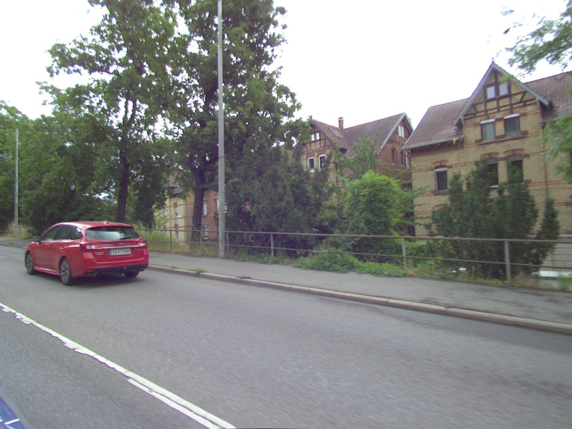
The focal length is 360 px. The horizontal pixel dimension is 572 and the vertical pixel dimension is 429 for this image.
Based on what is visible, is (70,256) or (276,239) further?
(276,239)

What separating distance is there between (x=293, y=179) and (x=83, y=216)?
20.1 metres

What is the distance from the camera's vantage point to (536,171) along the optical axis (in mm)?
24060

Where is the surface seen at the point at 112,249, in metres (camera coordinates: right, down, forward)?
(-3.62, 0.70, 7.22)

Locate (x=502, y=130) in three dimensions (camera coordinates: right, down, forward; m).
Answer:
(14.78, -5.60, 25.30)

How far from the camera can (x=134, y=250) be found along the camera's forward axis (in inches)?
298

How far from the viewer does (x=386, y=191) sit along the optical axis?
42.3 feet

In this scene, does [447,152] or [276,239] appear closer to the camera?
[276,239]

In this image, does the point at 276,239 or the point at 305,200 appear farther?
the point at 305,200

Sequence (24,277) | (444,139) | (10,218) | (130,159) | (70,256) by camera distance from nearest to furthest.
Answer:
1. (70,256)
2. (24,277)
3. (130,159)
4. (444,139)
5. (10,218)

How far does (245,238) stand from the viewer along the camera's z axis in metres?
12.8

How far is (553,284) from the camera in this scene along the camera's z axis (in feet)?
22.6

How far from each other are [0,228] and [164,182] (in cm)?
2511

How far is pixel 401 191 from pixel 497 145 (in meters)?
16.3

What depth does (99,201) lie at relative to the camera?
23.5 metres

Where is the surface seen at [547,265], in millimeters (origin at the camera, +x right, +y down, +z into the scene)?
(4755, 902, 6803)

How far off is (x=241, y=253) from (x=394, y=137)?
2573 centimetres

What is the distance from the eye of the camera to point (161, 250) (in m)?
8.28

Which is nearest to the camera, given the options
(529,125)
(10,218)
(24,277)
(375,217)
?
(24,277)

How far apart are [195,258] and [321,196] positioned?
16.9 feet

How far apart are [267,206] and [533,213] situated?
273 inches

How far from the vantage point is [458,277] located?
26.7ft

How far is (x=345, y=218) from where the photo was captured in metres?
12.9
